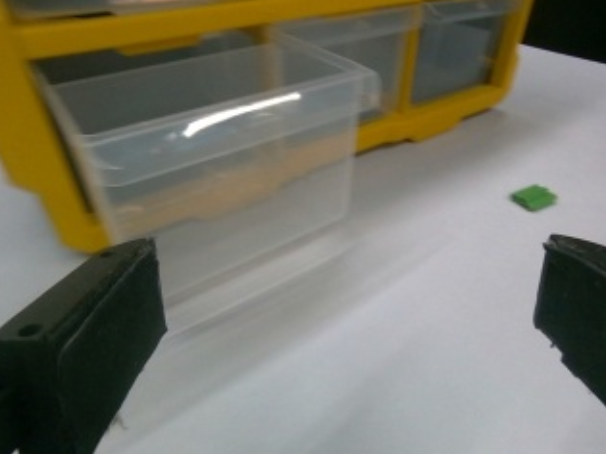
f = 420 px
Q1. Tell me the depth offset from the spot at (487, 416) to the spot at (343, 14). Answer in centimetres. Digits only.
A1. 9.0

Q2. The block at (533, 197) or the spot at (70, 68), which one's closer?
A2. spot at (70, 68)

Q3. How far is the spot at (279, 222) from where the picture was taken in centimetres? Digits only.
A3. 20.4

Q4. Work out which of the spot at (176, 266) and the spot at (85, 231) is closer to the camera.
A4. spot at (176, 266)

